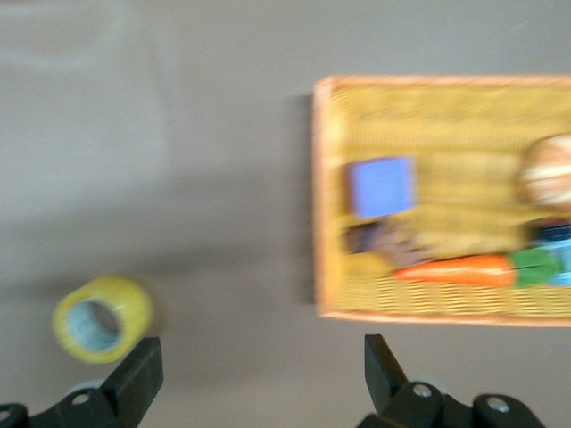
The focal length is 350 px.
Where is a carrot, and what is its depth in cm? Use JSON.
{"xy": [464, 268], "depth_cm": 43.4}
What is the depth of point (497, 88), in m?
0.360
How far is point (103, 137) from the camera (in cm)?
45.8
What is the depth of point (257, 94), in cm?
43.7
